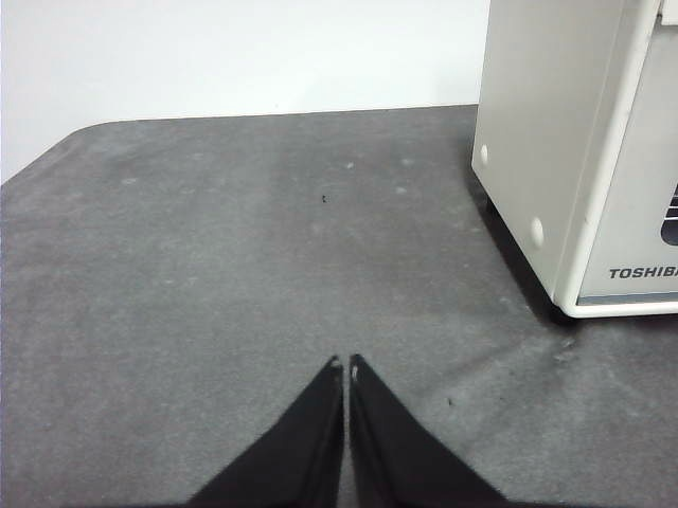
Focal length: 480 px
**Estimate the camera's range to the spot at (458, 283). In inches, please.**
13.6 in

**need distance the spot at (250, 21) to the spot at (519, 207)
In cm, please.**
48.4 cm

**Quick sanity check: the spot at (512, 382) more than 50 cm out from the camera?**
no

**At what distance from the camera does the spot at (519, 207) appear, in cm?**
32.3 cm

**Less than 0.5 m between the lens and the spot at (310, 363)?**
yes

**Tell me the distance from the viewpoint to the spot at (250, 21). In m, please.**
0.638 m

